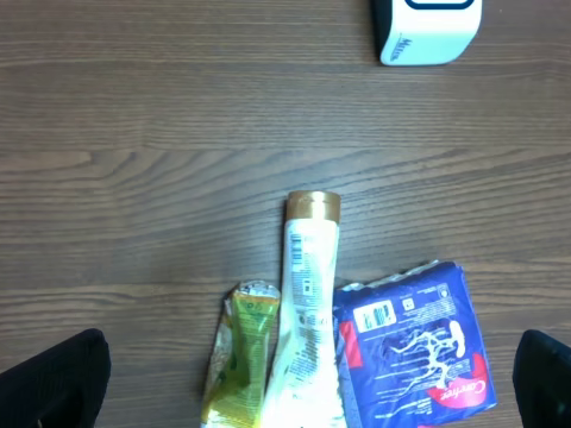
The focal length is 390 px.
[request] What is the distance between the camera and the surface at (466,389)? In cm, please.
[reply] 30.6 centimeters
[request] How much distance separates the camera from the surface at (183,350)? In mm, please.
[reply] 351 millimeters
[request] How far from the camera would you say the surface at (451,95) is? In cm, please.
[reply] 40.8 centimeters
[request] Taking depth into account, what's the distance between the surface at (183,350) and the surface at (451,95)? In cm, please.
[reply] 37.3 centimeters
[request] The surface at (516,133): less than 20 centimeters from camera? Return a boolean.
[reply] False
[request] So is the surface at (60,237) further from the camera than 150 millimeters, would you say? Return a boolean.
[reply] True
